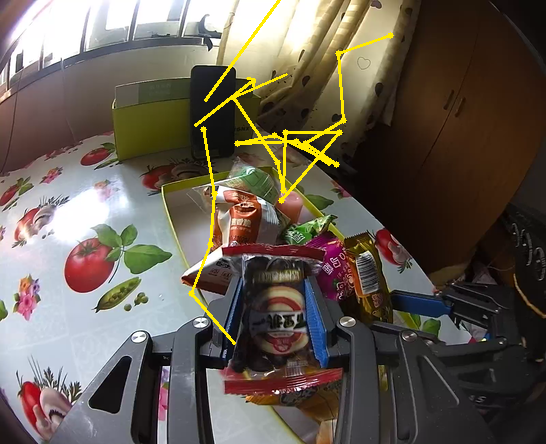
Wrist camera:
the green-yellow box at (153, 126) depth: 0.270 metres
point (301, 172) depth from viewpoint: 0.361 metres
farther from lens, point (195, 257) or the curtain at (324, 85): the curtain at (324, 85)
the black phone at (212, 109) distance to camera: 0.285 metres
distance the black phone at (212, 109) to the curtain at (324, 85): 0.525 metres
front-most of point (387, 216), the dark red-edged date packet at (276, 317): the dark red-edged date packet at (276, 317)
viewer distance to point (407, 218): 0.785 metres
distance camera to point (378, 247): 0.271 metres
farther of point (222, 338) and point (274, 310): point (274, 310)
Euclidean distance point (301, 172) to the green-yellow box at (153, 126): 0.268 metres
